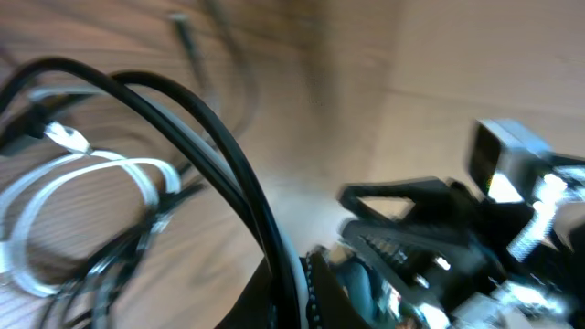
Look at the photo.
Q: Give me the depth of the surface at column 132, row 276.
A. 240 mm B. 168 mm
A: A.
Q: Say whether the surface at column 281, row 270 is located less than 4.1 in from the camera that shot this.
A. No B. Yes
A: B.
